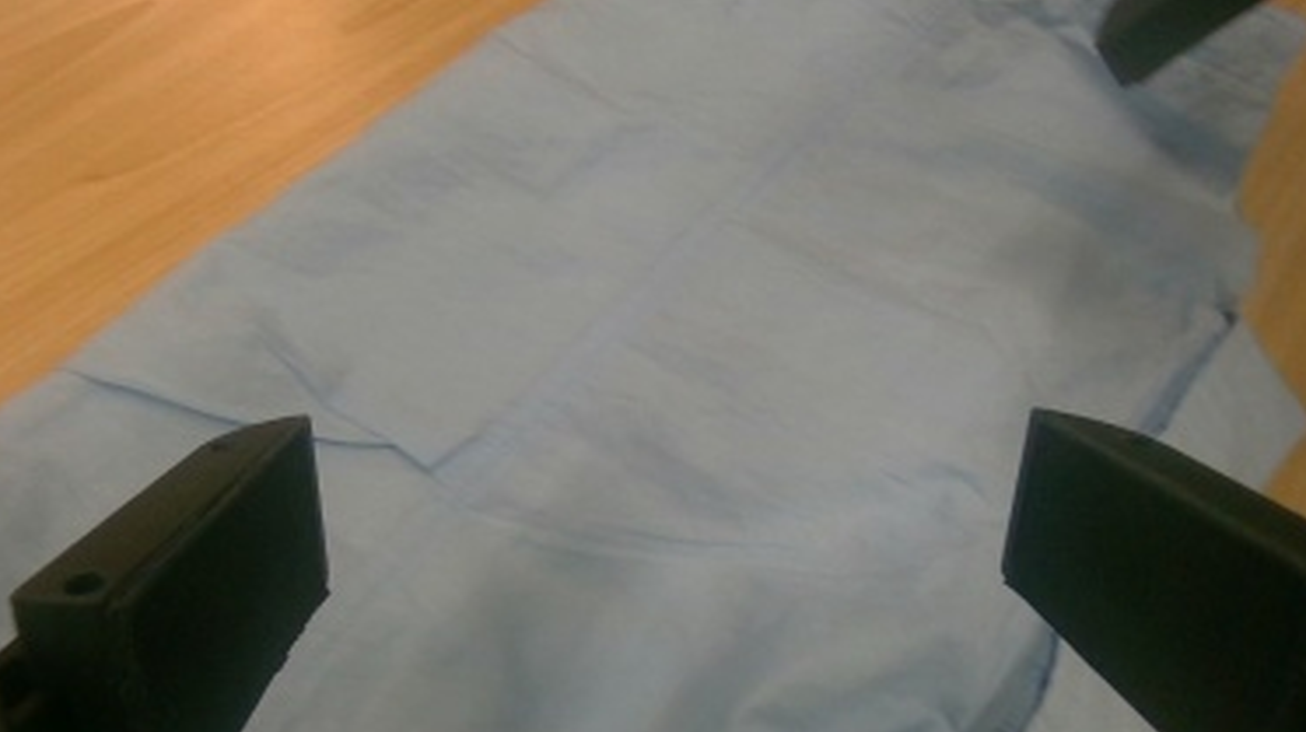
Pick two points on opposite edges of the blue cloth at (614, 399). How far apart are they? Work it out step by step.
Real size ~ 28.8 cm
Edges: (19, 399), (1185, 399)
Size in the image = 1185 - 19 = 1166 px
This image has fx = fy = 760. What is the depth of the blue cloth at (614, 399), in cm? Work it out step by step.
Distance from the camera = focal length * real size / size in the image = 760 * 28.8 / 1166 = 18.8 cm
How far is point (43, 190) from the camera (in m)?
0.207
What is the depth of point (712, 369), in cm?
19.7
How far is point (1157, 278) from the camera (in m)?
0.219
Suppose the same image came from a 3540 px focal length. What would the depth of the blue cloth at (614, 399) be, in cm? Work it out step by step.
Distance from the camera = focal length * real size / size in the image = 3540 * 28.8 / 1166 = 87.4 cm
